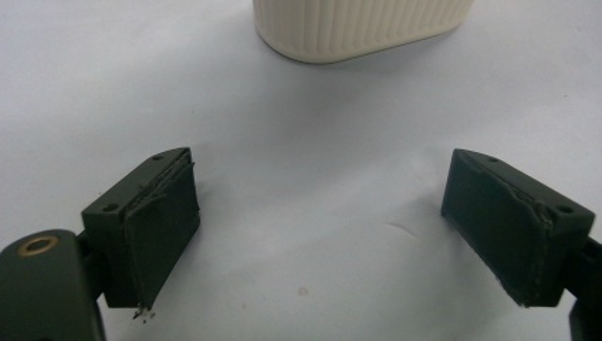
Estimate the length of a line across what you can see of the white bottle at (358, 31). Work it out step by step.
Real span ≈ 8.1 cm
Edge pixels: (259, 31), (445, 31)
Span in pixels = 445 - 259 = 186 px
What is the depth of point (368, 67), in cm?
12.9
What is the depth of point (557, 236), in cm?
6.1
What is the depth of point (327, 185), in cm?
10.7
